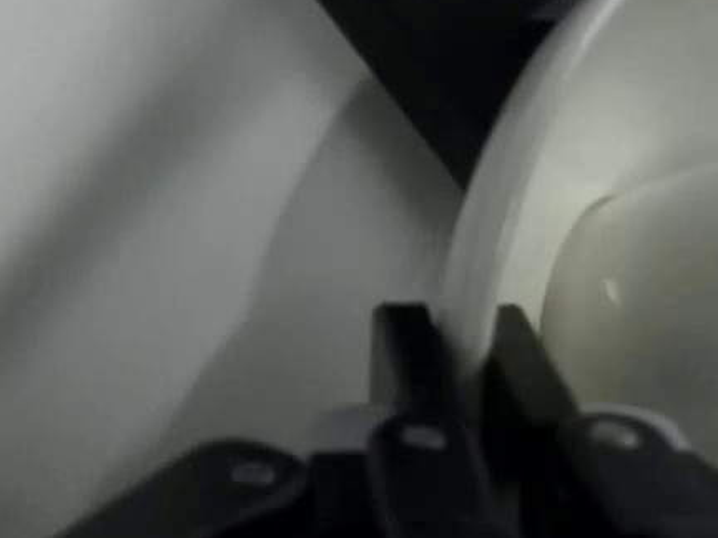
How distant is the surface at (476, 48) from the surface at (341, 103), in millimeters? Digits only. 33
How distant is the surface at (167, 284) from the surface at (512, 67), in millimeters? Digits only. 101
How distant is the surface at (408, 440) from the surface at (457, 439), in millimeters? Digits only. 6
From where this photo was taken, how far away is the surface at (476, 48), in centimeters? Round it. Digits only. 25
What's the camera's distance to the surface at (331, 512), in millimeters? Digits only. 125
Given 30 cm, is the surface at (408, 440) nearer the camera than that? yes
